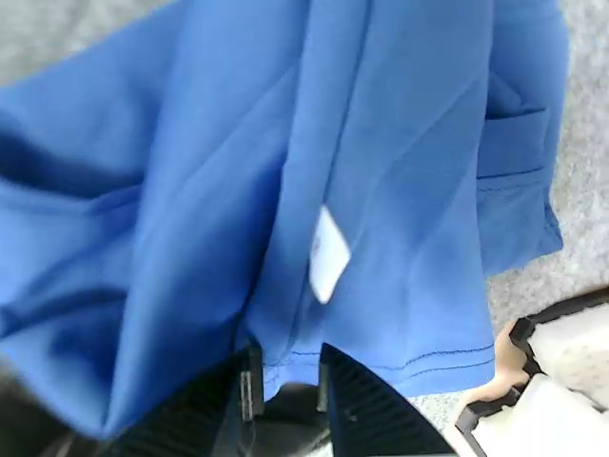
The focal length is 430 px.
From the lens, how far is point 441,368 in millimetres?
167

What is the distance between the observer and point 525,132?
0.498ft

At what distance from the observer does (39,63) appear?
10.5 centimetres

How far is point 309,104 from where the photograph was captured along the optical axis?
0.114 m

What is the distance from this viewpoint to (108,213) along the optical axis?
0.125 meters

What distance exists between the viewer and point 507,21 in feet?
0.428

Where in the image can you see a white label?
(328, 254)

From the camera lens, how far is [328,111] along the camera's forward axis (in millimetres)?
116

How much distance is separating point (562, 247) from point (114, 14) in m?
0.192

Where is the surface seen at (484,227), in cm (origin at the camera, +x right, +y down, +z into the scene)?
(7.4, 0.1, 16.7)

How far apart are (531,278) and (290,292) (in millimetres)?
128

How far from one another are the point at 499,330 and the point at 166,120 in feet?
0.605

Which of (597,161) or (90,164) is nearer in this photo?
(90,164)

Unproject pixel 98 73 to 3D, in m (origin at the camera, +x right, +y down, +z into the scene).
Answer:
(-0.049, -0.038, 0.109)

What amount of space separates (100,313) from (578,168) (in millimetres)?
184

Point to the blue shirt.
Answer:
(285,191)

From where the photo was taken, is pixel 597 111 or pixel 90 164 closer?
pixel 90 164

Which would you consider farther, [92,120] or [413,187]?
[413,187]

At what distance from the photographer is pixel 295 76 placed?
11.5 centimetres
